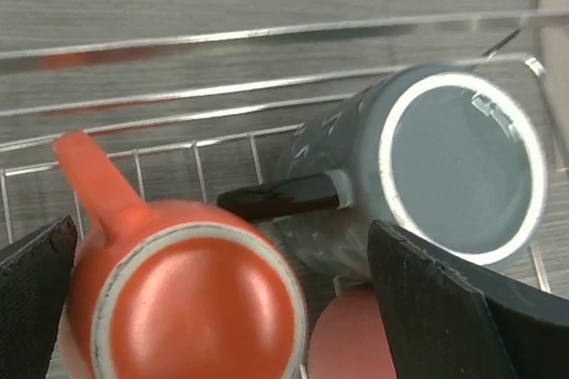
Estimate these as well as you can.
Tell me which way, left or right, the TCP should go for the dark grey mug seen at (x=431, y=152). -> right
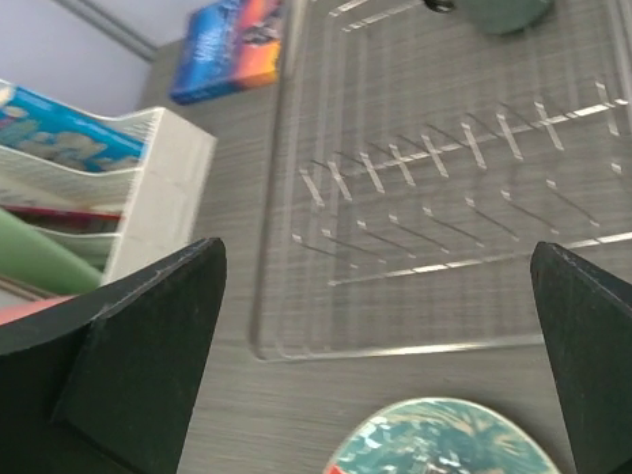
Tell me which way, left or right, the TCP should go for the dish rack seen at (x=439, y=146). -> right
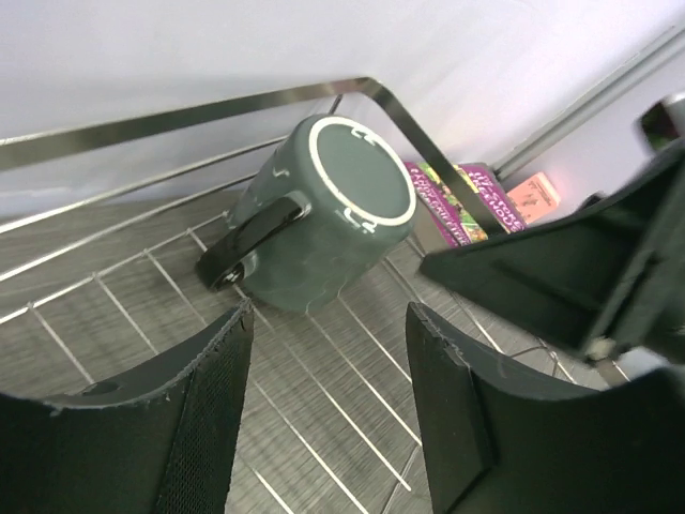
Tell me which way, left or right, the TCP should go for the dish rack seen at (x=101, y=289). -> left
